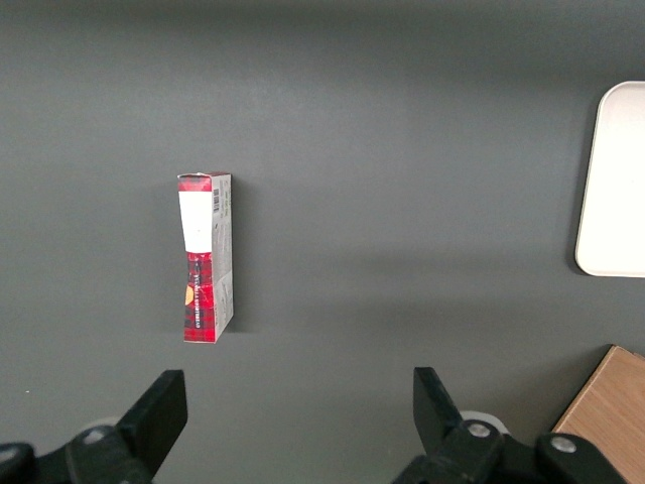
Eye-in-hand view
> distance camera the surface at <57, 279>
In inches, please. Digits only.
21.9
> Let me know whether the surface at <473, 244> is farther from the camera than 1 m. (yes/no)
no
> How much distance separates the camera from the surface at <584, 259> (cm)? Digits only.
55.7
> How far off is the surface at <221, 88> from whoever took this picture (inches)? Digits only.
20.0
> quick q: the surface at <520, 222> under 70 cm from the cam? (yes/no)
yes
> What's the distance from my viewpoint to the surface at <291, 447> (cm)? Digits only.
61.7
